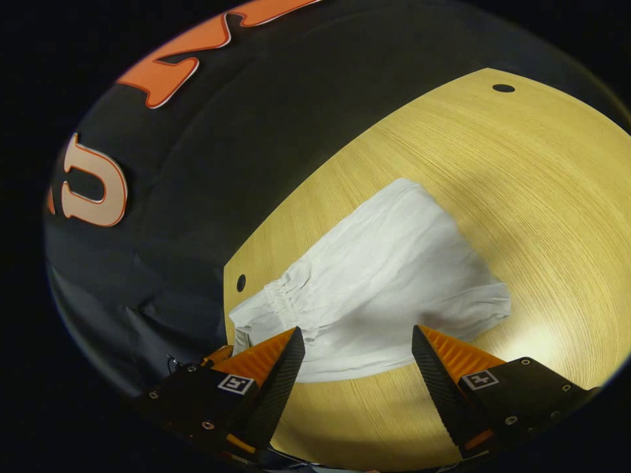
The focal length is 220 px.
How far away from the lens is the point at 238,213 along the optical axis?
0.58 m

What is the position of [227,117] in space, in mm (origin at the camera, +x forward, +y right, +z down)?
(346, -197, -277)

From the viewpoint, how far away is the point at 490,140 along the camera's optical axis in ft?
0.72

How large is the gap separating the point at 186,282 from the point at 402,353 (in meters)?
0.76

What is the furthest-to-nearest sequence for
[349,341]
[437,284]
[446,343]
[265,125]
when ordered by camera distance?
[265,125] > [349,341] > [437,284] > [446,343]

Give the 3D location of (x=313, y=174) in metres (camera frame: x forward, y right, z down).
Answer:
(0.546, -0.010, -0.189)

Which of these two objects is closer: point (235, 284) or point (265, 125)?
point (265, 125)

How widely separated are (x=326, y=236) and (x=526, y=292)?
0.30m

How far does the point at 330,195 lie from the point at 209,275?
0.59 metres

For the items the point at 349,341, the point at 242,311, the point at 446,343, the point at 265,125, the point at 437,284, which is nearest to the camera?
the point at 446,343

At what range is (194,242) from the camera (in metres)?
0.60

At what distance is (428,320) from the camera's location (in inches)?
6.88

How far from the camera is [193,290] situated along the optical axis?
0.70m

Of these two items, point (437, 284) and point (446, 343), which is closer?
point (446, 343)

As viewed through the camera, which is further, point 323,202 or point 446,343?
point 323,202

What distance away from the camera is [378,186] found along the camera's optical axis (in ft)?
1.18

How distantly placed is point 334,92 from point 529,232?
453mm

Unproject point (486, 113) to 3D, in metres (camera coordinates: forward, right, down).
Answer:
(0.232, 0.305, -0.277)

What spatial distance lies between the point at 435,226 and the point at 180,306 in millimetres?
898

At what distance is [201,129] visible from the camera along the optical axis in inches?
13.64

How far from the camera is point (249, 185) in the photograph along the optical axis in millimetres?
518

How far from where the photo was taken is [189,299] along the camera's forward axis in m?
0.70

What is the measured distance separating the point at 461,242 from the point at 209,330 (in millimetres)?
1000
